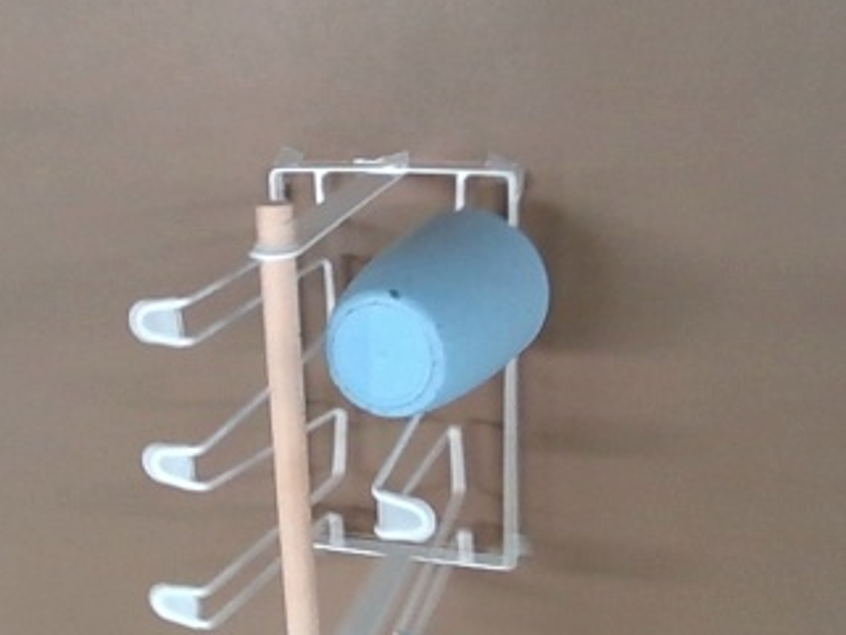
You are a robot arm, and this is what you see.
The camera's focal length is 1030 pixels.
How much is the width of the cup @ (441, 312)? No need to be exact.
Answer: 7 cm.
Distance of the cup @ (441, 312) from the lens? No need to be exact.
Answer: 40 cm.
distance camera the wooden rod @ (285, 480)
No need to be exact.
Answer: 41 cm.
